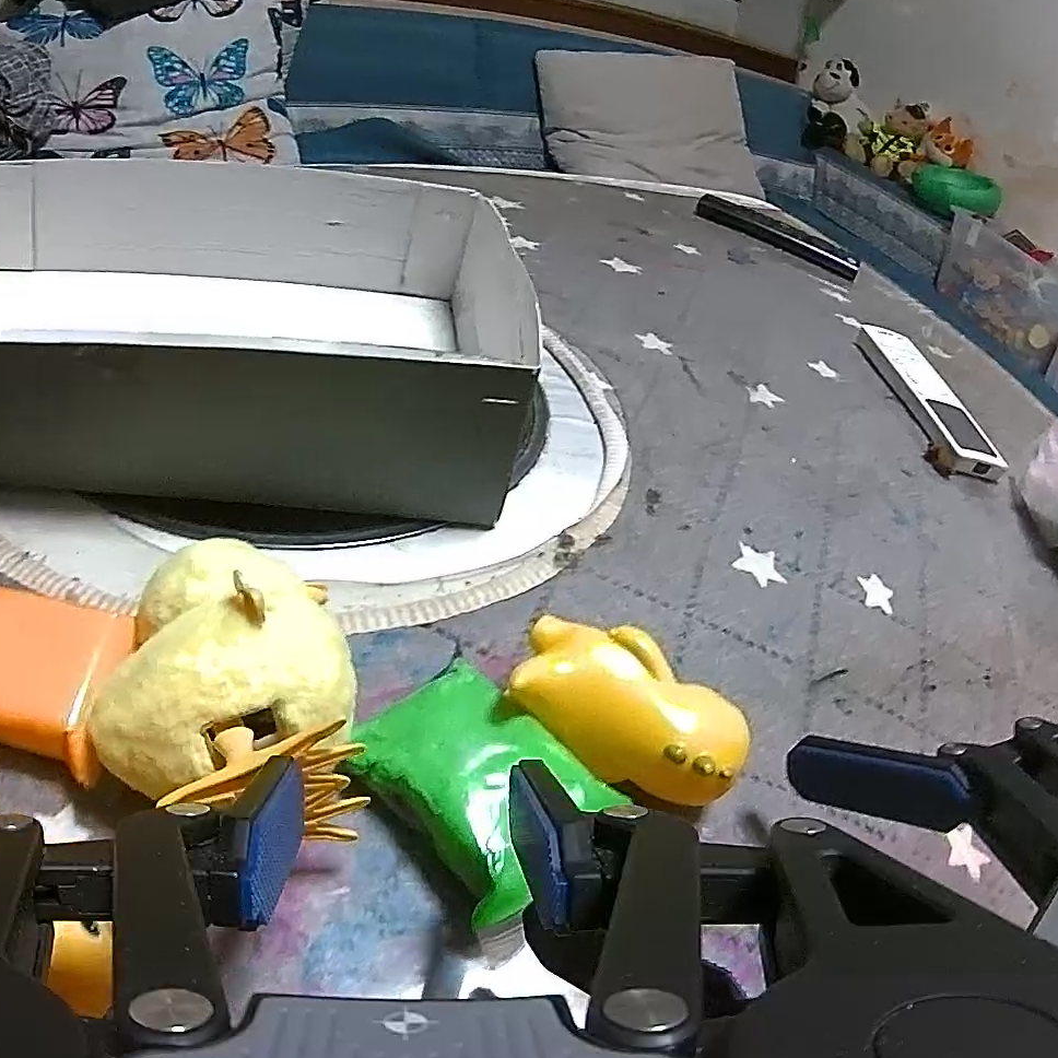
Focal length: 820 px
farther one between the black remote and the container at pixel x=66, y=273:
The black remote
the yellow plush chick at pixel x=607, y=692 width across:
1.4 inches
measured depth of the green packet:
8.0 inches
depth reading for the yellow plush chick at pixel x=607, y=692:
8.1 inches
